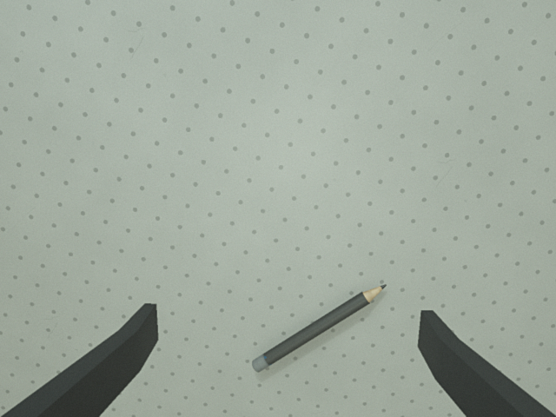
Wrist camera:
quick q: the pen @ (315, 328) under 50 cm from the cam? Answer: Yes
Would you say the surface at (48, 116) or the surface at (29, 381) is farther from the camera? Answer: The surface at (29, 381)
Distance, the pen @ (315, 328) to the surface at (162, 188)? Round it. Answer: 13 cm
